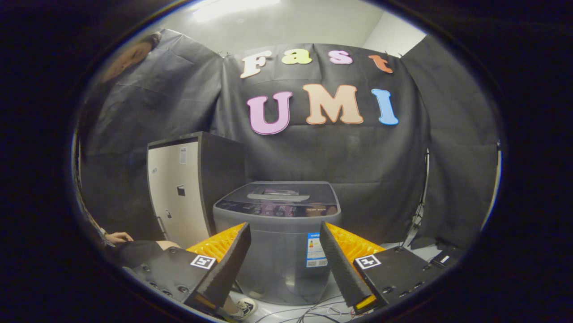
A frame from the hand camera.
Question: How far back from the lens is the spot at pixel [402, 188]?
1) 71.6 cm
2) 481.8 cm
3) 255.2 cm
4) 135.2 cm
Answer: 1

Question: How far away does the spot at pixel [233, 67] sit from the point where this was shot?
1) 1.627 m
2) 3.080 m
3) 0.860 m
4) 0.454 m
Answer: 3

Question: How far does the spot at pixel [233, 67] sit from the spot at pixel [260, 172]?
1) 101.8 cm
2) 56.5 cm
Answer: 1

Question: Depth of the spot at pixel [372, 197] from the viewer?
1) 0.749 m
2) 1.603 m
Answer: 1

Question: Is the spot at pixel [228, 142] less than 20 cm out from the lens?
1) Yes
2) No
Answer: 2

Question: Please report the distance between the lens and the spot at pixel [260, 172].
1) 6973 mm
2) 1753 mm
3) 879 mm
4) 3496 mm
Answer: 3

